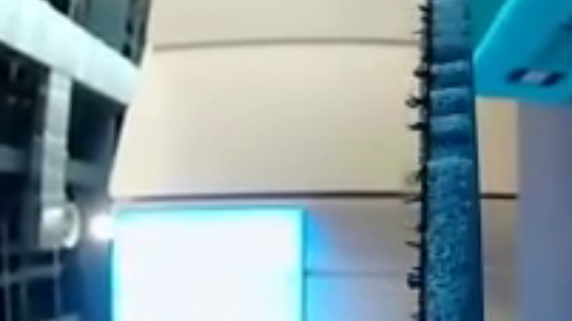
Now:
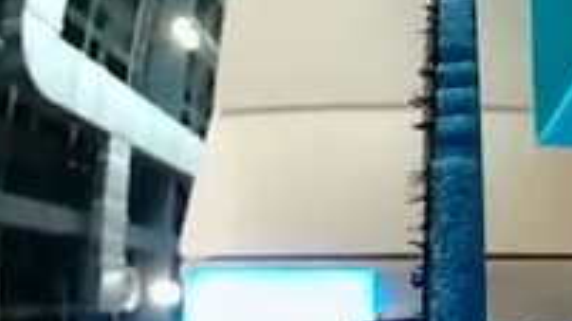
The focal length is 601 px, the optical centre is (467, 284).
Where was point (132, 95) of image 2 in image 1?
[73, 28]
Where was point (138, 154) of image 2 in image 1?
[78, 88]
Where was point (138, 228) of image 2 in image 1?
[77, 163]
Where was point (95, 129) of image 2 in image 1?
[36, 64]
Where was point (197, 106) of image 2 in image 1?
[138, 37]
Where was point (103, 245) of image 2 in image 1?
[43, 182]
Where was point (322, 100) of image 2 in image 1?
[258, 34]
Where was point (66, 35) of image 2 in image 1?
out of view
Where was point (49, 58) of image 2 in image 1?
out of view
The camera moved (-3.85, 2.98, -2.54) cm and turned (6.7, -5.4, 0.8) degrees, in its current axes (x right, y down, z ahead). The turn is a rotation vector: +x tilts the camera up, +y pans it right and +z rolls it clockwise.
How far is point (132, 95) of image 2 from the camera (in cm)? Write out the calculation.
In image 1: (73, 28)
Lens distortion: too large to triangulate
Depth by eye ~ 499.0 cm
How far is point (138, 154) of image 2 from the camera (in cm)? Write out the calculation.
In image 1: (78, 88)
Lens distortion: too large to triangulate
Depth by eye ~ 542.5 cm
